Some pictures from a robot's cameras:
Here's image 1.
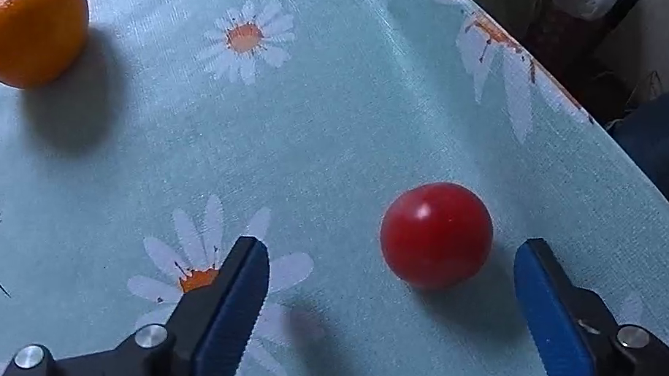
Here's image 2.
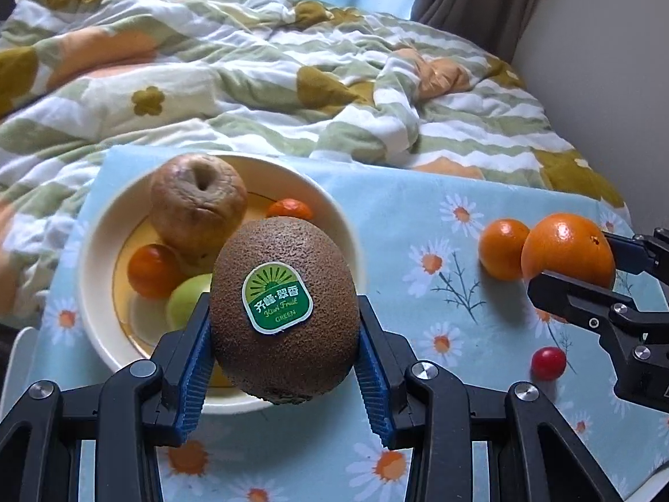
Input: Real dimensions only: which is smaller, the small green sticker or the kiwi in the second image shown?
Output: The small green sticker.
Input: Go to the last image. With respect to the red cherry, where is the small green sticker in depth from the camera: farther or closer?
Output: Closer.
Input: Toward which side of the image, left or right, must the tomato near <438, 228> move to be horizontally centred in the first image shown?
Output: Left.
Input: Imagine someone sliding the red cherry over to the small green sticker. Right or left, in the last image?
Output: Left.
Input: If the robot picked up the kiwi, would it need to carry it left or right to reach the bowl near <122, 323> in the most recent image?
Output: Left.
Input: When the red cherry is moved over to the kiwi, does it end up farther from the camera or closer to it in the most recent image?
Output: Closer.
